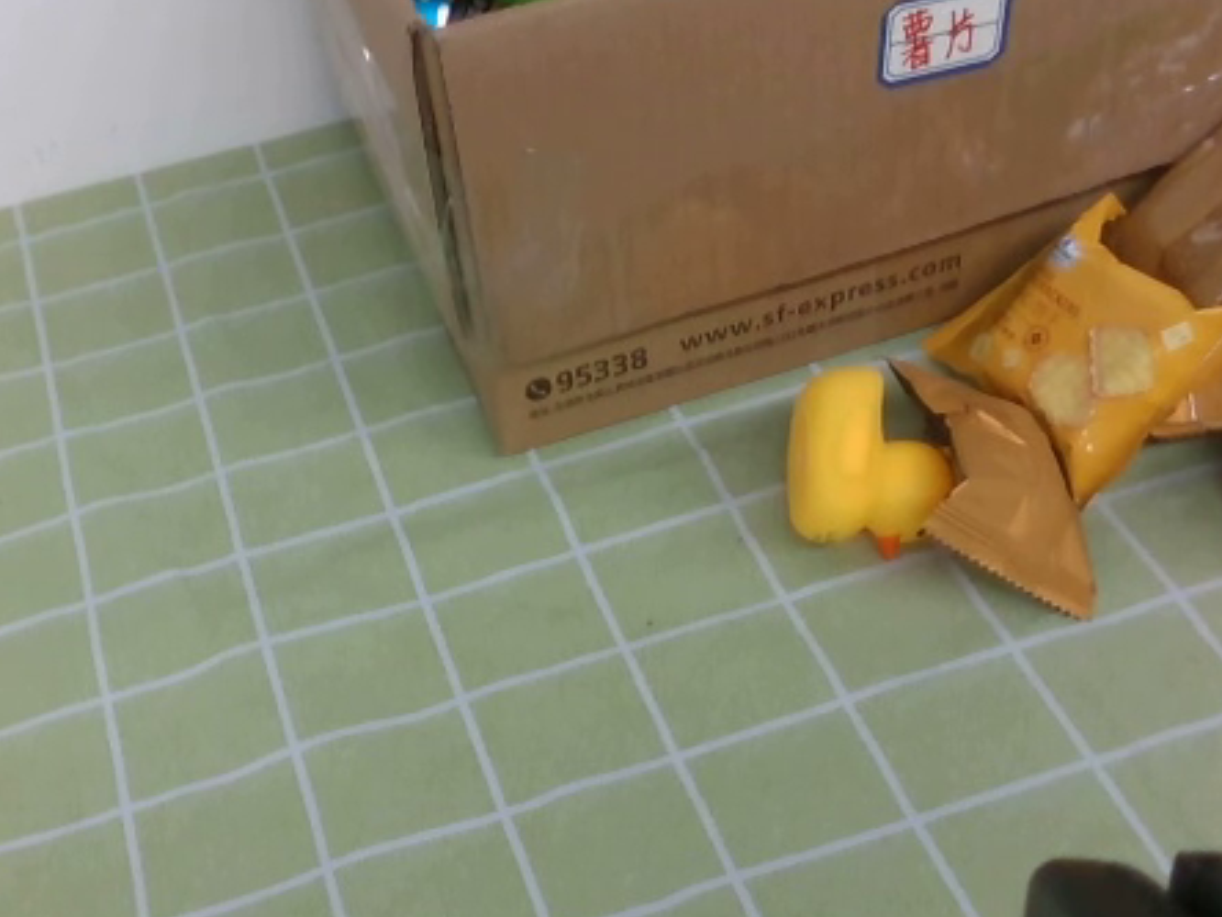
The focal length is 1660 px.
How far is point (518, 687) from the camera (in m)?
0.465
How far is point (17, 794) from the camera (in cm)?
46.1
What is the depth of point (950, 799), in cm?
42.5
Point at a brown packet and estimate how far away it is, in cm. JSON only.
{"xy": [1008, 516], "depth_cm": 45.5}
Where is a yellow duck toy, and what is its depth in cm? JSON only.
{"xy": [854, 483], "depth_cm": 47.3}
